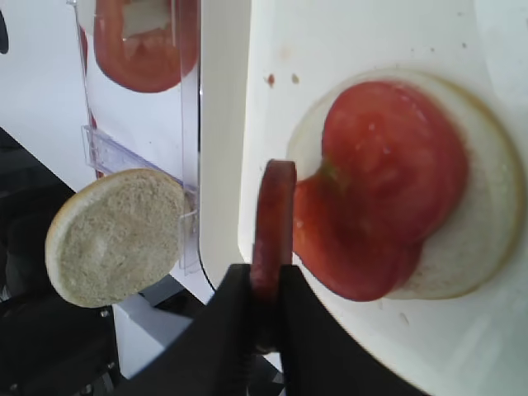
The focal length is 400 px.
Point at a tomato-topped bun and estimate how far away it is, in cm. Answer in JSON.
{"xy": [409, 204], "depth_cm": 13.7}
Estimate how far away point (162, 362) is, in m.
0.070
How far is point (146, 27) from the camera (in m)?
0.199
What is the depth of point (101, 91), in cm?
32.4
